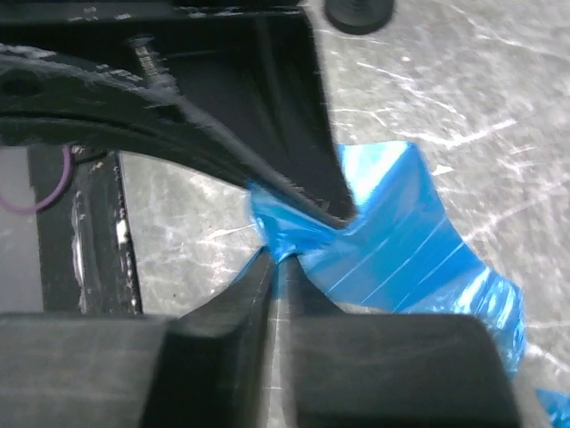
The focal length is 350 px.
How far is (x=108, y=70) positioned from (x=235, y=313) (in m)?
0.066

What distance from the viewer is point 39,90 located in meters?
0.082

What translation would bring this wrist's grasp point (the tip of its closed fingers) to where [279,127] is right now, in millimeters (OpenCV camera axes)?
(1, -48, -28)

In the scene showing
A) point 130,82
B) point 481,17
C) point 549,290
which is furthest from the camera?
point 481,17

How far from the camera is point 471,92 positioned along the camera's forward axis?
48.5 cm

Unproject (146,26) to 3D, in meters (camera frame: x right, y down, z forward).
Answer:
(-0.038, -0.048, 0.090)

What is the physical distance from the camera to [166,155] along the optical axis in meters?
0.120

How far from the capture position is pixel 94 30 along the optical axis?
0.273 feet

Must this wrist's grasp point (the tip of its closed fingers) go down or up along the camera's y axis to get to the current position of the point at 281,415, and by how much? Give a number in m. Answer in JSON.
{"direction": "down", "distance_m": 0.210}

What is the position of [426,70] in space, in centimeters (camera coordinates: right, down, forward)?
(19.3, -20.3, 49.9)

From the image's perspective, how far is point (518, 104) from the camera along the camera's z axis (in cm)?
47.5

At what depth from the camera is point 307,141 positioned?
0.429ft

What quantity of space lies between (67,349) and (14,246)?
56.3cm

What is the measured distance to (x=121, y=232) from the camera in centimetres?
46.6

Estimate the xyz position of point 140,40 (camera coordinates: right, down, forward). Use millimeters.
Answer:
(-40, -46, 92)

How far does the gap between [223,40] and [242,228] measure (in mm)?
354

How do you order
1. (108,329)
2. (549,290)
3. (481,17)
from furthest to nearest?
1. (481,17)
2. (549,290)
3. (108,329)

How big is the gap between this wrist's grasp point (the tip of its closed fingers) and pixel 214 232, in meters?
0.323

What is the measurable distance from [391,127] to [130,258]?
0.391 metres

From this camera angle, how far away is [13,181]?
19.56 inches

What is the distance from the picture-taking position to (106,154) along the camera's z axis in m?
0.498

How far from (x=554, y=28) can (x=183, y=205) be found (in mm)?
587

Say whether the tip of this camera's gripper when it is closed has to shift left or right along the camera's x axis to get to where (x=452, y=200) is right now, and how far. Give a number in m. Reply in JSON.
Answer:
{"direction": "right", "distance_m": 0.211}

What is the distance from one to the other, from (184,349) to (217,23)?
0.093 m

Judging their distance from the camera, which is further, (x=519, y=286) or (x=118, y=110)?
(x=519, y=286)

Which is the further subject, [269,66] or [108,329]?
[269,66]

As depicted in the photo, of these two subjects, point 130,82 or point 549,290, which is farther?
point 549,290
